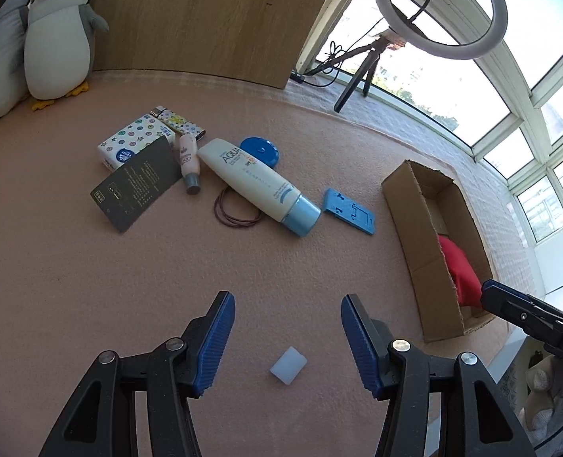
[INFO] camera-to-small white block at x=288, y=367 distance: 183 mm.
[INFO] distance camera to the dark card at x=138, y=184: 201 mm.
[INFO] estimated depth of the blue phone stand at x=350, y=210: 298 mm.
